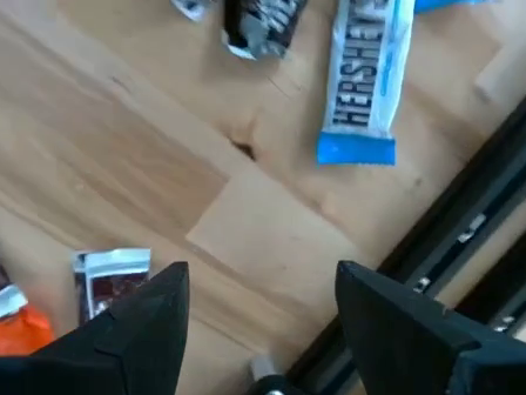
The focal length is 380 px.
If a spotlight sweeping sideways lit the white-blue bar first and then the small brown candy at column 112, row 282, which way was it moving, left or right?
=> Left.
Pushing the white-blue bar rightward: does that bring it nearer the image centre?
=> No.
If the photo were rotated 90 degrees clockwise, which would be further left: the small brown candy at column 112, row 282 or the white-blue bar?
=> The small brown candy.
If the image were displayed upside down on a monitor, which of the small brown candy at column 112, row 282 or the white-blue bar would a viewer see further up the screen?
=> The small brown candy.
